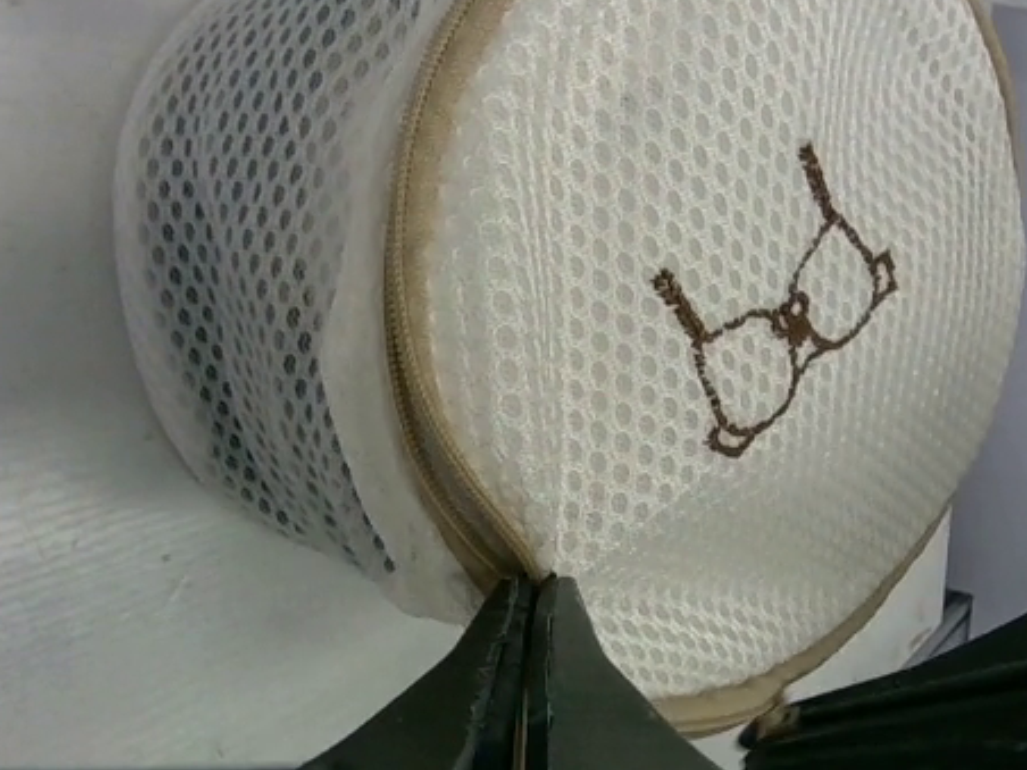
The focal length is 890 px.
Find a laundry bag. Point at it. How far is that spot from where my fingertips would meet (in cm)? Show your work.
Where the fingertips would meet: pixel (549, 587), depth ≈ 14.8 cm
Laundry bag: pixel (571, 230), depth ≈ 13.5 cm
Ahead = object depth - fingertip depth = 13.5 - 14.8 = -1.3 cm
Right of the fingertips ≈ 0.4 cm
Down from the fingertips ≈ -5.6 cm
Total distance = sqrt(ahead^2 + right^2 + down^2) = sqrt((-1.3)^2 + 0.4^2 + (-5.6)^2) = 5.8 cm
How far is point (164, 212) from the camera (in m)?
0.167
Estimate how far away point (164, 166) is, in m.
0.166
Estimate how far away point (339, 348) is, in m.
0.132
